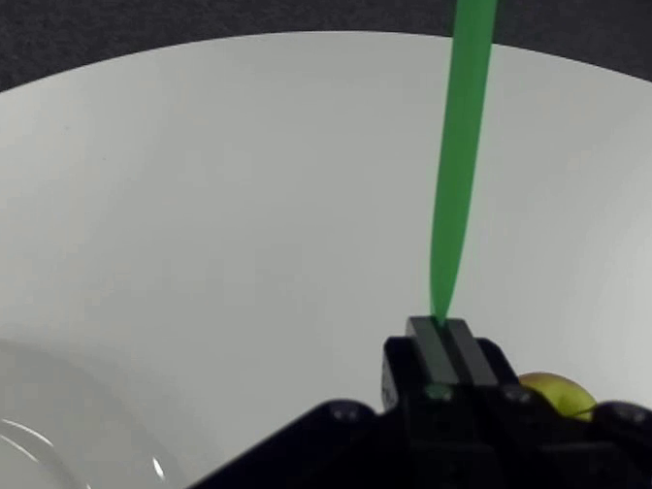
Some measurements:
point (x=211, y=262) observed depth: 446mm
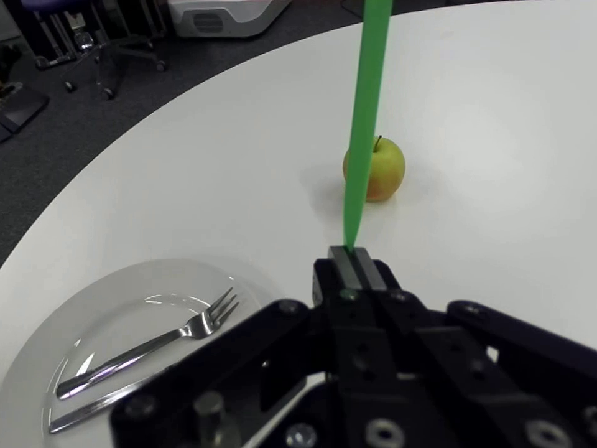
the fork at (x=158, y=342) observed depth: 388mm
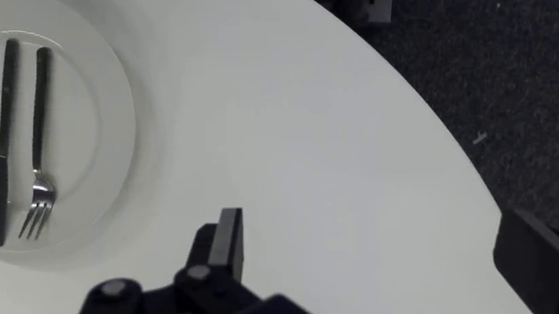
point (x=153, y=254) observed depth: 479mm
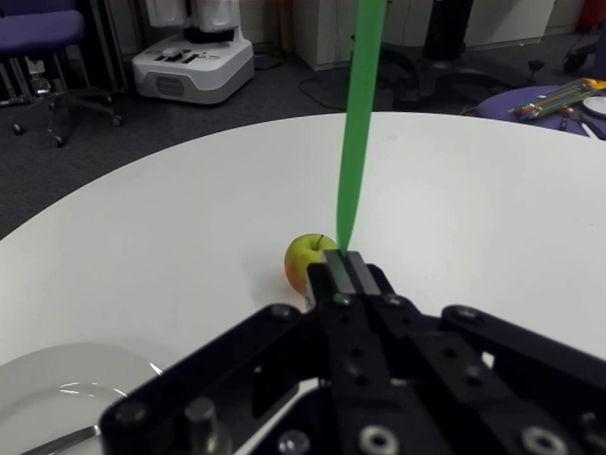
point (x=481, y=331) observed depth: 116mm
